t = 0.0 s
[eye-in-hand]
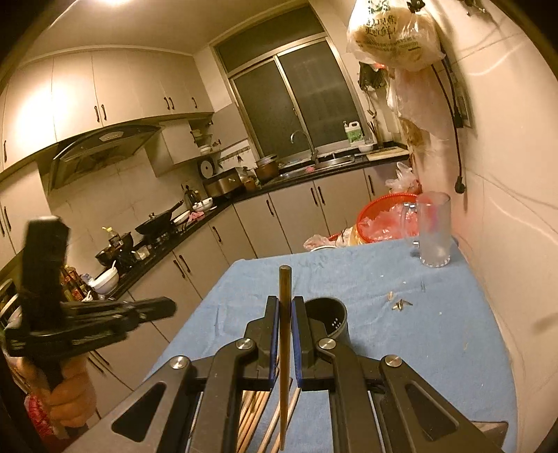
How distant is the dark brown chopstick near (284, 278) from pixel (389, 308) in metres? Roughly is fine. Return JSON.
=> {"value_m": 0.3}
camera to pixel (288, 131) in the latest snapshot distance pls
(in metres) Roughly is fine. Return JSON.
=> {"value_m": 1.9}
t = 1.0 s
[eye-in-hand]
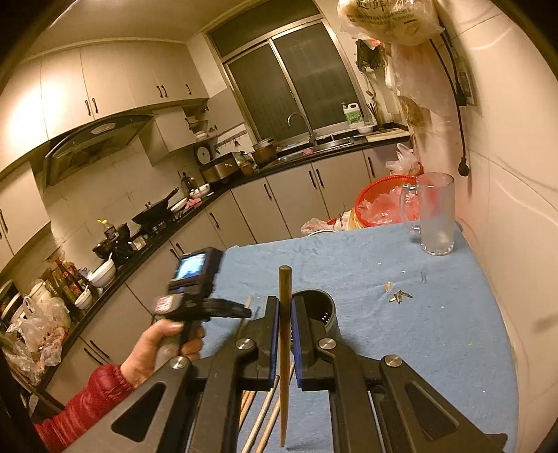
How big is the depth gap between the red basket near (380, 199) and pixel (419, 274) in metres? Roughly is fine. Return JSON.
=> {"value_m": 0.3}
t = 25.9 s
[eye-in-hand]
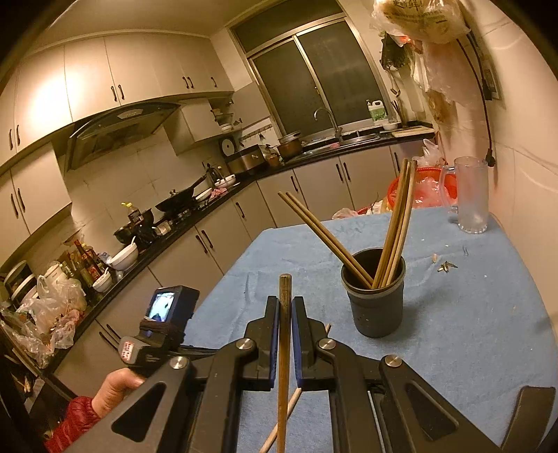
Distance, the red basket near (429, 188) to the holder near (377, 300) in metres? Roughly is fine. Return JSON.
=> {"value_m": 0.6}
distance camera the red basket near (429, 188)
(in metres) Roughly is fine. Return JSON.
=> {"value_m": 0.6}
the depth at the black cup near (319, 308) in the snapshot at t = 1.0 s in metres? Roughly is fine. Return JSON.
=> {"value_m": 0.3}
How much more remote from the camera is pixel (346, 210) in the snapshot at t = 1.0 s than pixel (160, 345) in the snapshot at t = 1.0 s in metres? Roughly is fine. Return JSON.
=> {"value_m": 1.3}
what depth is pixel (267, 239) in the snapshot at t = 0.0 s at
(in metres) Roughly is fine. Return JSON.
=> {"value_m": 1.9}
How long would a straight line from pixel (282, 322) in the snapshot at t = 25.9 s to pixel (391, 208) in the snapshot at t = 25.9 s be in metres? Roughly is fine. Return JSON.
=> {"value_m": 0.8}
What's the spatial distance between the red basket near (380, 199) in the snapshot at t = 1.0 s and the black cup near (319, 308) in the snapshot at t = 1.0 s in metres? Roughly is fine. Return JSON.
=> {"value_m": 0.5}
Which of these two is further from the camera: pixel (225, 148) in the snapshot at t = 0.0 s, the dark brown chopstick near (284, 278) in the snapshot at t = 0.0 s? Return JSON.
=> {"value": "pixel (225, 148) in the snapshot at t = 0.0 s"}
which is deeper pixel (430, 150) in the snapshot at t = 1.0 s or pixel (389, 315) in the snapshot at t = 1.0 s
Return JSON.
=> {"value": "pixel (430, 150) in the snapshot at t = 1.0 s"}
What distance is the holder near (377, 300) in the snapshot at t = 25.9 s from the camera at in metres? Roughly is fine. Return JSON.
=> {"value_m": 0.2}
